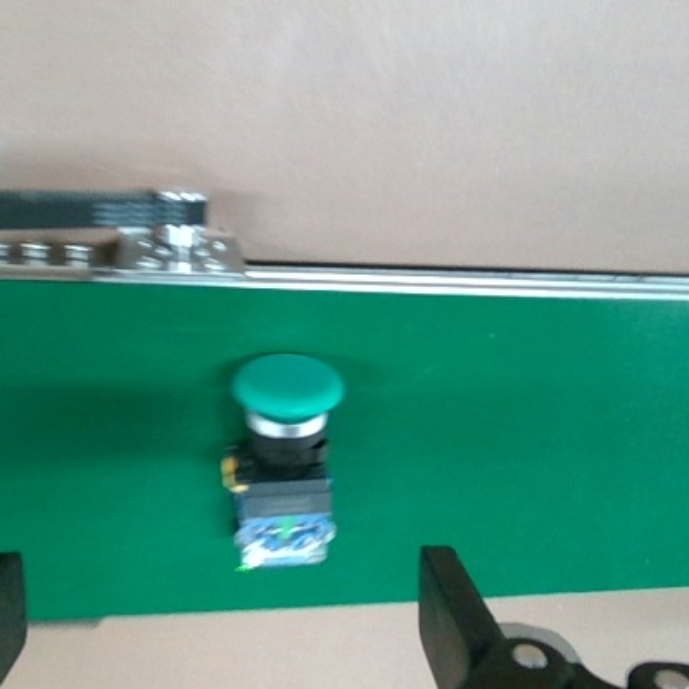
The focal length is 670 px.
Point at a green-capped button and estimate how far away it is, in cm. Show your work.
Location: (284, 385)
Endpoints: (233, 388), (342, 388)
Size in the image = 342 − 233 = 109 px
Actual size ≈ 4.1 cm
Distance from the camera = focal length × actual size / size in the image = 670 × 4.1 / 109 = 25.2 cm
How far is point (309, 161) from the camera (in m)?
0.301
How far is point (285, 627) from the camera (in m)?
0.389
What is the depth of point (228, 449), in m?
0.264
